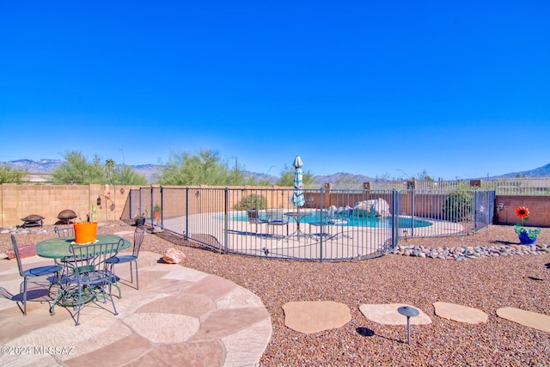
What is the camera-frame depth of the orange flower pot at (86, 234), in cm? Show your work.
Opposite edges: (74, 233), (96, 233)
Real size across the view ≈ 28.6 cm
Apparent size = 96 - 74 = 22 px
Focal length ≈ 290 px
Distance from the camera = focal length · real size / apparent size = 290 · 28.6 / 22 = 377.0 cm
